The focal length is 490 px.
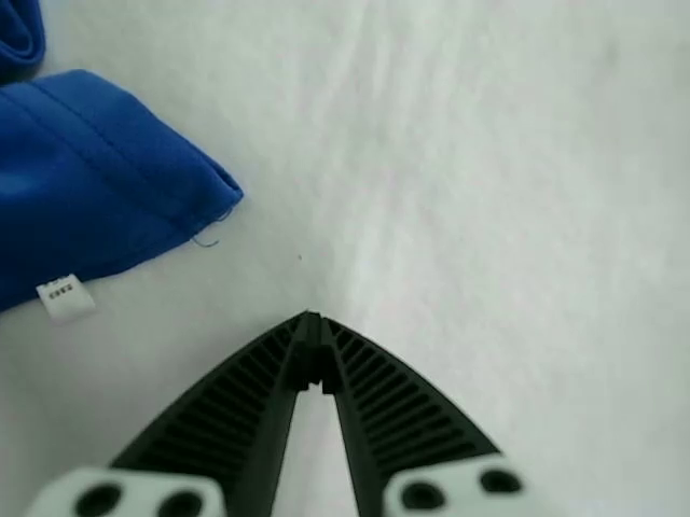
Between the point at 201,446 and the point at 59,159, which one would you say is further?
the point at 59,159

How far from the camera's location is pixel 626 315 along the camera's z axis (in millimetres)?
126

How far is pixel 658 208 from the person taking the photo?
0.402 ft

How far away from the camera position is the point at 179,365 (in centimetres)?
14.0

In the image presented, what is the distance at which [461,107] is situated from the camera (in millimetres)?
125

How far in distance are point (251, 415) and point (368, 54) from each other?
9.2 cm

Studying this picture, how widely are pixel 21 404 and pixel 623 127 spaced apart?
0.609ft

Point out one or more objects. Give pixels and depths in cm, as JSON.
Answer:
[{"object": "blue shirt", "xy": [86, 183], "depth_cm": 10.7}, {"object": "small white tag", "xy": [65, 297], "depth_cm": 14.0}]

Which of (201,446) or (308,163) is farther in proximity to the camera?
(308,163)

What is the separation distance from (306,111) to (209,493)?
95 millimetres

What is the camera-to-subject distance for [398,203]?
12.9 cm

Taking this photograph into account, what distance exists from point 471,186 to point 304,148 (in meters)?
0.045

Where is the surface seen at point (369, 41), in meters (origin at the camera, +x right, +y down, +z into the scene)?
(0.006, -0.056, 0.126)

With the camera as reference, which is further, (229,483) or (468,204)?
(468,204)

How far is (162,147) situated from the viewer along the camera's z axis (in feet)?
0.357

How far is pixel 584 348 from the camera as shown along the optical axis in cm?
12.8

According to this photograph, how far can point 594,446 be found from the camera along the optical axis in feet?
0.429

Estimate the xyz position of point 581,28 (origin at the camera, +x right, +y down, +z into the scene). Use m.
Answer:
(0.058, -0.057, 0.120)
